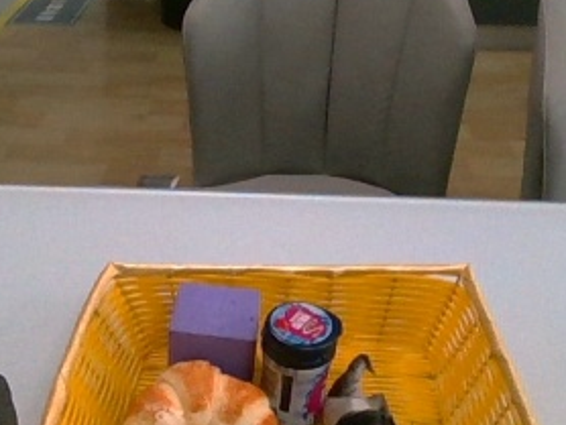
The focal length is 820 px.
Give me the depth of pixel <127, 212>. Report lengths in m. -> 0.817
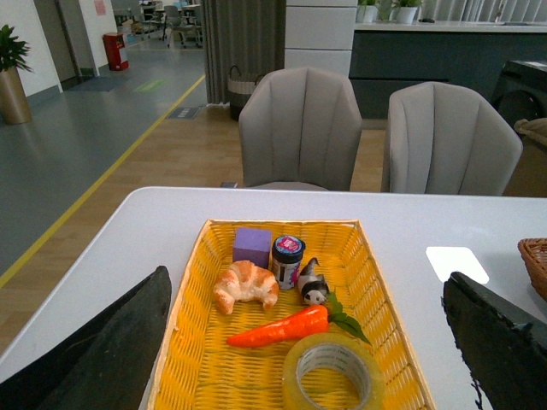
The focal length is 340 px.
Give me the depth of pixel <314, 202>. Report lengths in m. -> 0.806
